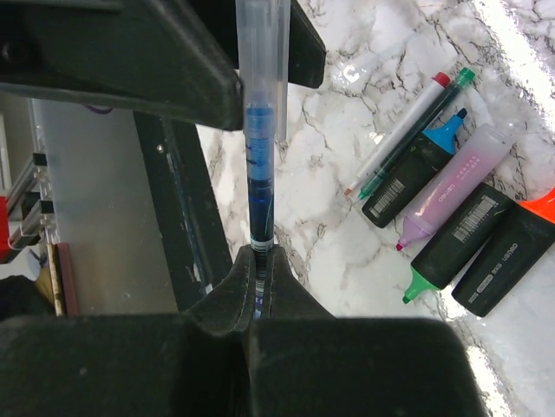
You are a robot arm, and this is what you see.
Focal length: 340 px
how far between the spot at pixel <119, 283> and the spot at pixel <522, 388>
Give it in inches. 21.0 inches
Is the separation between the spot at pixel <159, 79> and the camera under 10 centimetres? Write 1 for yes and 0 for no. 1
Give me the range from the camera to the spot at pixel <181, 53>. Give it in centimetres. 7.6 centimetres
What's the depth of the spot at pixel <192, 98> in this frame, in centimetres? 8.1 centimetres
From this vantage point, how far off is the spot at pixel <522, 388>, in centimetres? 21.3 centimetres
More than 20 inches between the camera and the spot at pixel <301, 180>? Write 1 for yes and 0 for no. 0
